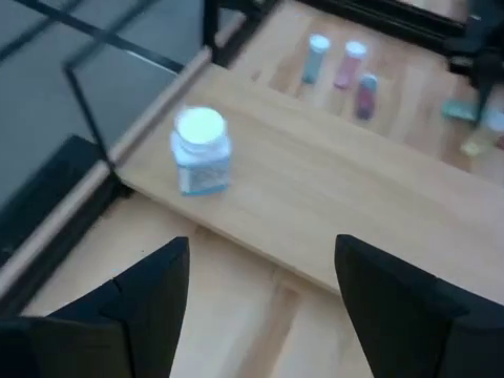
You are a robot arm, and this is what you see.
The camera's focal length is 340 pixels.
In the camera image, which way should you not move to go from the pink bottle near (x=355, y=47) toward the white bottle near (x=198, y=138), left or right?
right
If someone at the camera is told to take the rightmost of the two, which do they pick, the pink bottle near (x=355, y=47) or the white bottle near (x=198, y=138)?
the pink bottle
